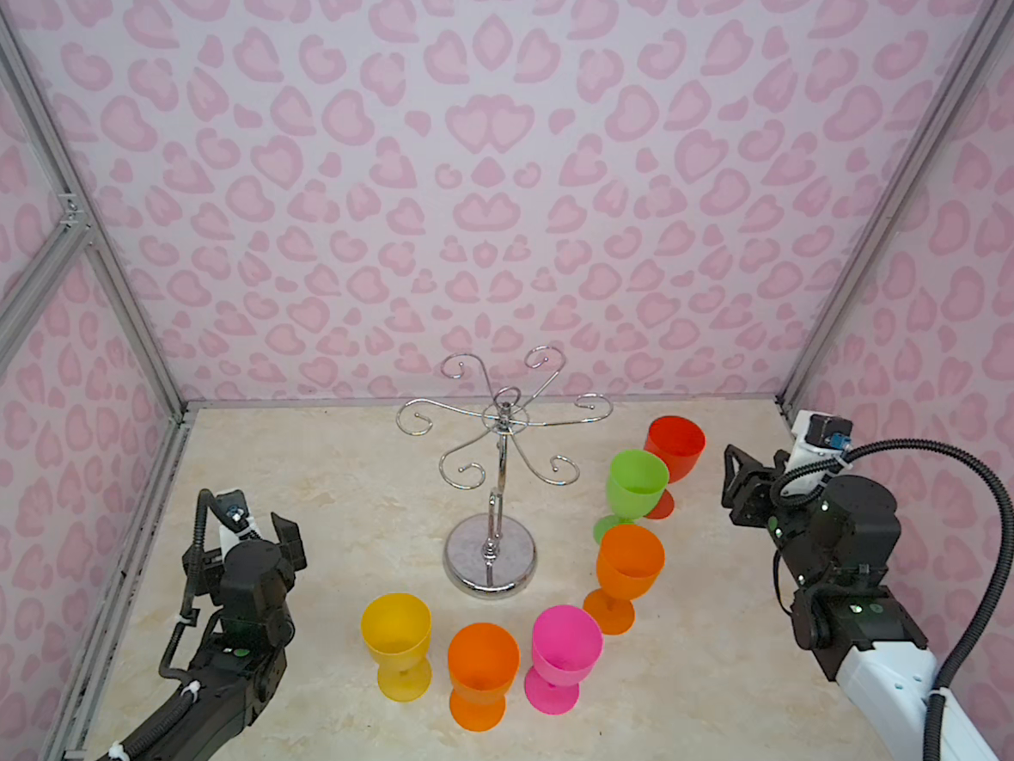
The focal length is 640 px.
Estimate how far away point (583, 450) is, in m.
1.163
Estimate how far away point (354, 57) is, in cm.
82.6
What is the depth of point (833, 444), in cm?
64.1
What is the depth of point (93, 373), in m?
1.011
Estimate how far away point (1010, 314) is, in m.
0.791
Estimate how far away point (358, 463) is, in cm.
114.2
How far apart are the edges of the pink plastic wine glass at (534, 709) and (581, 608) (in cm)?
18.9
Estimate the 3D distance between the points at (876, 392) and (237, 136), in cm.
104.7
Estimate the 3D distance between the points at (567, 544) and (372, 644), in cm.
40.3
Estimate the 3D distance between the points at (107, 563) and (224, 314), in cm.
45.7
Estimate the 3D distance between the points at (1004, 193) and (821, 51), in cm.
28.7
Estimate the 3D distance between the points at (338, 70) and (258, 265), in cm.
32.7
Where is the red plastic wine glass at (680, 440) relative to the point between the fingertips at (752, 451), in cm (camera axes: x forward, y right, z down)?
17.9, -2.3, -1.7
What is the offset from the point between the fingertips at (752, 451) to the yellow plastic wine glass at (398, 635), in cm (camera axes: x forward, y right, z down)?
5.4, -43.3, 23.9
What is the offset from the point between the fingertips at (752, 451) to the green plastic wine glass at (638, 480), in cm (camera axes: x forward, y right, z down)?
19.0, -8.1, 4.2
